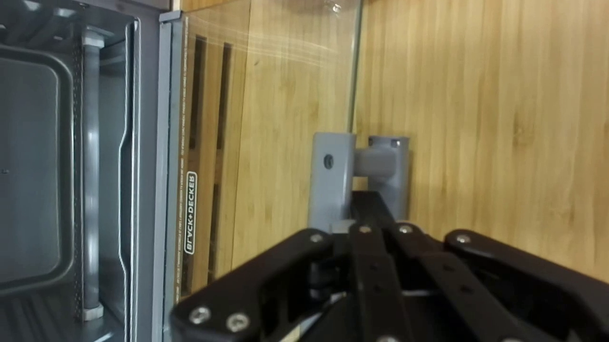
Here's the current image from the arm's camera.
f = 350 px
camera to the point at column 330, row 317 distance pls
8.7 cm
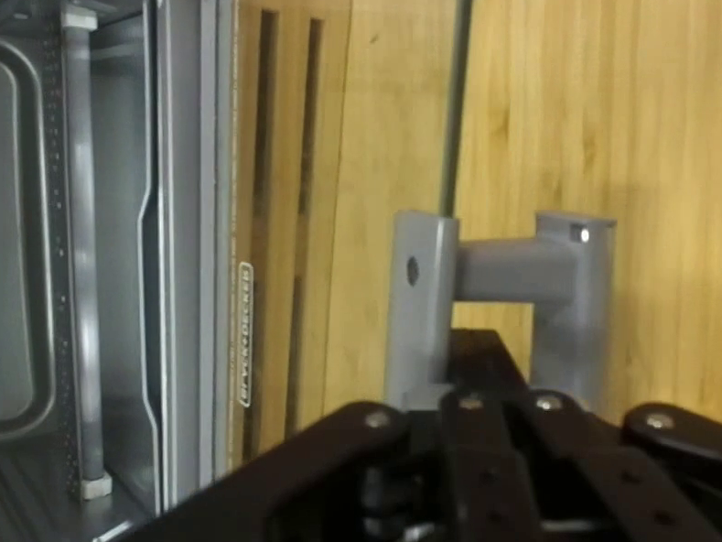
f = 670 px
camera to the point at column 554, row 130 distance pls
23.9 cm
